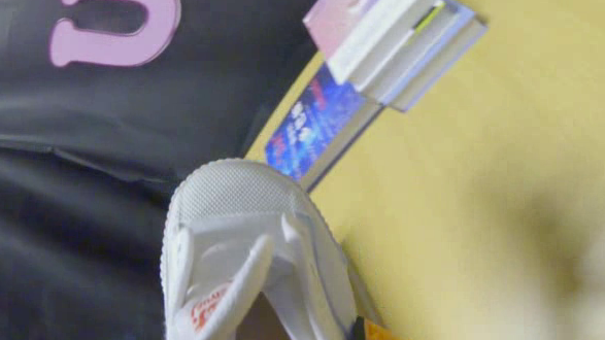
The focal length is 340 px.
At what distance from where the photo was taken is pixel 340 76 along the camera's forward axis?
1.321 feet

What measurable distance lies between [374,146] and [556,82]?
0.847ft

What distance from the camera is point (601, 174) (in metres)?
0.206

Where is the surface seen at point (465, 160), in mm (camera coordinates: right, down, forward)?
(174, -15, 334)

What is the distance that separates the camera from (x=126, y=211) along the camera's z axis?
86.3cm

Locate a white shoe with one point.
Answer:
(244, 267)

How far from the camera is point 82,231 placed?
0.769 meters

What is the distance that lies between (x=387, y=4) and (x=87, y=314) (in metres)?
0.931

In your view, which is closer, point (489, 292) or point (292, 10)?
point (489, 292)

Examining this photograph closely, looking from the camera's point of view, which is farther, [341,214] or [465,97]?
[341,214]

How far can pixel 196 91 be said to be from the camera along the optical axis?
32.29 inches

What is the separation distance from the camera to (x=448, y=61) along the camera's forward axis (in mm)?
366

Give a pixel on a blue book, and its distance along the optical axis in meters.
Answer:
(316, 123), 0.535 meters

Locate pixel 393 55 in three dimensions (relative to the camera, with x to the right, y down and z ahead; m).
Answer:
(0.102, -0.158, 0.369)

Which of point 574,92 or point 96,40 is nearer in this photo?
point 574,92

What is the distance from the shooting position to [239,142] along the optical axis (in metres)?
0.981

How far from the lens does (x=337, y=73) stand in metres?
0.410

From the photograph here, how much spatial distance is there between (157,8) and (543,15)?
71.2cm

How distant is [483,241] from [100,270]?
0.850 m
